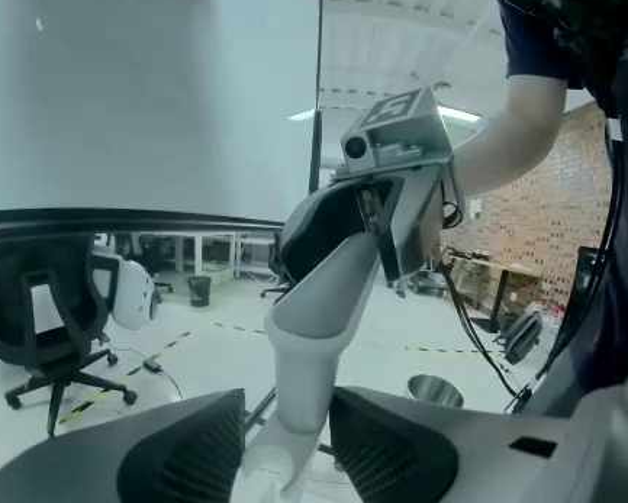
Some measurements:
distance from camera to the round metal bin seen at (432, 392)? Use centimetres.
81.3 centimetres or so.
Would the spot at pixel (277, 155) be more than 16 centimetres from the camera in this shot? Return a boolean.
true
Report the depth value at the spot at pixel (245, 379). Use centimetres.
Estimated at 105.1 centimetres.
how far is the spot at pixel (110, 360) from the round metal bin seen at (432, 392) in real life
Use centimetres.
Looks like 172.6 centimetres.
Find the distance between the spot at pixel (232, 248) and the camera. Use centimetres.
That's 305.4 centimetres.
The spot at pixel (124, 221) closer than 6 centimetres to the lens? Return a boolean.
false
